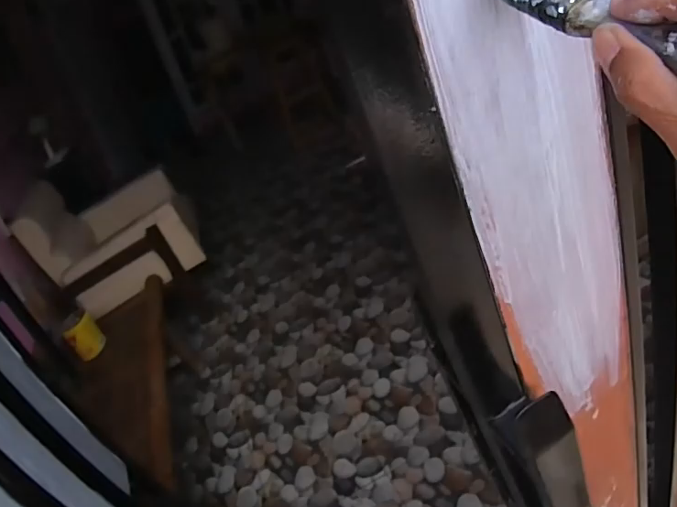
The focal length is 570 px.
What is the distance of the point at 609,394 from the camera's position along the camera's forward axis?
0.411 metres

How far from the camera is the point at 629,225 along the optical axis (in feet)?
1.063

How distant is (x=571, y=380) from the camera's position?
382 millimetres

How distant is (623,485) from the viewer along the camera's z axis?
0.511 metres

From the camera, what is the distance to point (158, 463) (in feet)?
5.005

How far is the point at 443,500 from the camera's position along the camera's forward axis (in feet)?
4.924

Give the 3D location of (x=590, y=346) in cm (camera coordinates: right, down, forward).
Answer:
(17.8, 6.8, 37.1)

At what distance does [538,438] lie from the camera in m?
0.301

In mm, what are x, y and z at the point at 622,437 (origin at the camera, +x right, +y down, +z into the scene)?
(255, 175, 456)

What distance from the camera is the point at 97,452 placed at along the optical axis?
43.79 inches

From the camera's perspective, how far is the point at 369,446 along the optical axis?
1739mm

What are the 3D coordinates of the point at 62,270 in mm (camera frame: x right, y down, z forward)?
(-1383, 78, 2536)
